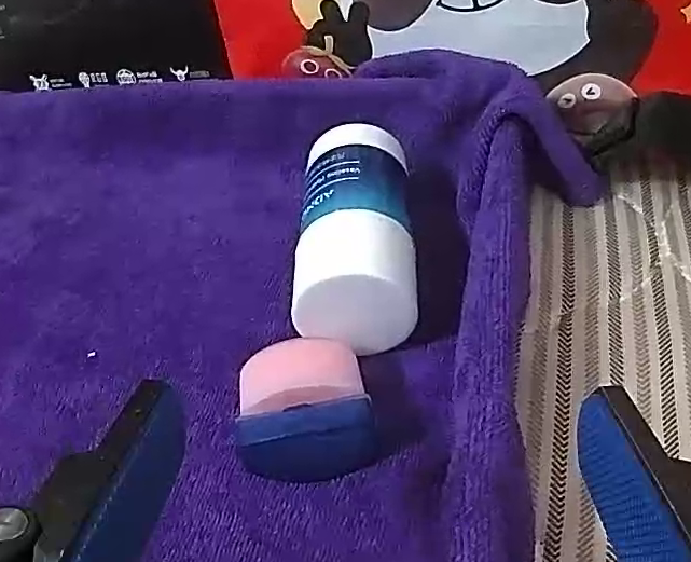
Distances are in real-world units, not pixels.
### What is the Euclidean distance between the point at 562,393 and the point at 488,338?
4.1 cm.

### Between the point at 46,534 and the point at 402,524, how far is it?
10.2 cm.

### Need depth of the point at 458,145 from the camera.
23.6 cm.

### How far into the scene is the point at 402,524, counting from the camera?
15.8 cm.

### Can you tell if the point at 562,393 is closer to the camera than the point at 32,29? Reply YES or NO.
YES.

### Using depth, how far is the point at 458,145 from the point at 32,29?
24.7 cm.

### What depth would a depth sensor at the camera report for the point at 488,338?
16.0 cm.

